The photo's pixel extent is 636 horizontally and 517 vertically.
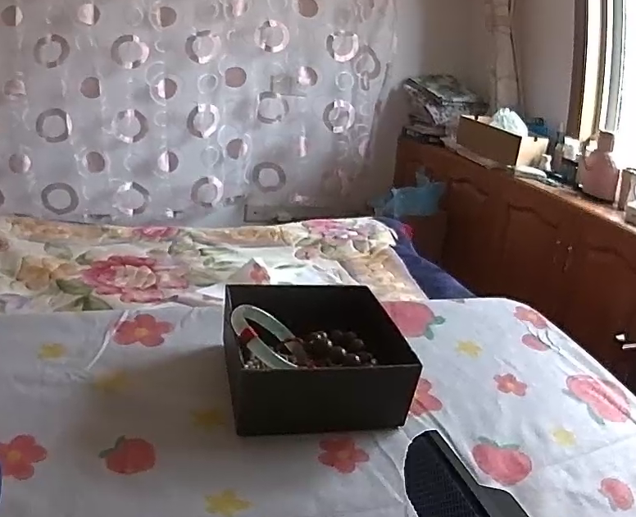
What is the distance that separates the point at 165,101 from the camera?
2.003 m

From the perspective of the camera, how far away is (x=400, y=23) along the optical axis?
2.258 metres

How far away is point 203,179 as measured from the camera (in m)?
2.190

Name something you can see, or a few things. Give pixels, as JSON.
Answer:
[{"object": "dark beaded bracelet", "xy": [336, 348]}, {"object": "pale green bangle", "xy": [261, 333]}]

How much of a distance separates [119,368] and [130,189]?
186.4cm

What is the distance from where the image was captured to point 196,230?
4.938 ft

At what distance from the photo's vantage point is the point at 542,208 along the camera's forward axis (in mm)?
1639

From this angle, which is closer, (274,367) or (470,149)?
(274,367)

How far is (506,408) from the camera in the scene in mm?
401

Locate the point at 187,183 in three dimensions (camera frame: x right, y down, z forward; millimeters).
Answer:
(-571, -338, 2170)

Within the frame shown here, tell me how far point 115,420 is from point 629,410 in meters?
0.468

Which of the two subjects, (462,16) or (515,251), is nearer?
(515,251)

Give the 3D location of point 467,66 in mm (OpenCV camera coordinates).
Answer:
(804, -975, 2389)

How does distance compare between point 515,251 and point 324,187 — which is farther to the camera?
point 324,187

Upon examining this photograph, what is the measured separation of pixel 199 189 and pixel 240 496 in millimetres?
2031

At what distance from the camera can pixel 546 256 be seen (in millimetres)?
1625

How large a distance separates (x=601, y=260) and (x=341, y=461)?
1395mm

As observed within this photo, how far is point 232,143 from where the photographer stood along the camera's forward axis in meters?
2.176
